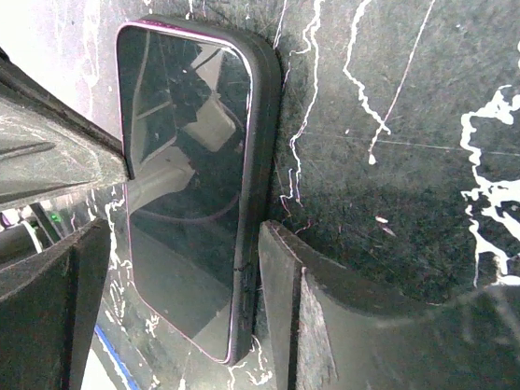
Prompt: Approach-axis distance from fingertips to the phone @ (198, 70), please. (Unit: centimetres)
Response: 3.4 centimetres

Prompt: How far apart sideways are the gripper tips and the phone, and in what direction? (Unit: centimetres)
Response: right by 0.7 centimetres

